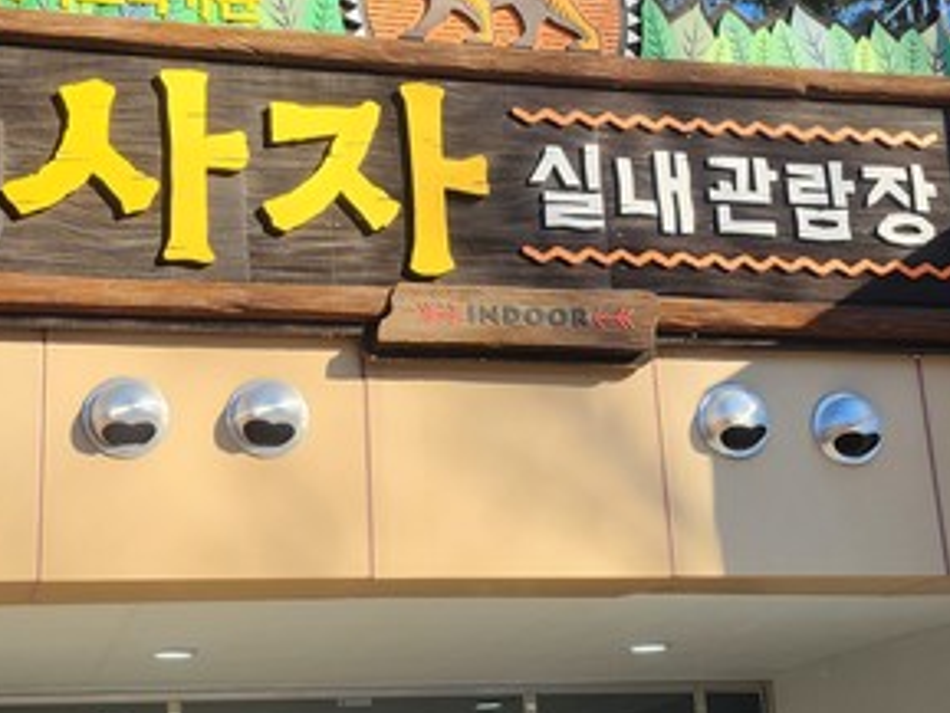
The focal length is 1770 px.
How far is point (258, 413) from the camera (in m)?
6.116
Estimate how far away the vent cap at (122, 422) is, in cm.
606.3
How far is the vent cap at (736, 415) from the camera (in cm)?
660.1
